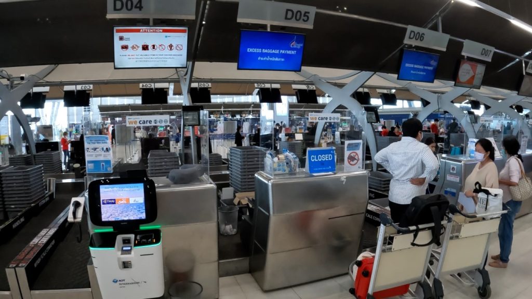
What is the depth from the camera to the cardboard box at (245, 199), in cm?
543.8
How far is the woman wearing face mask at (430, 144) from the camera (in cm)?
627.3
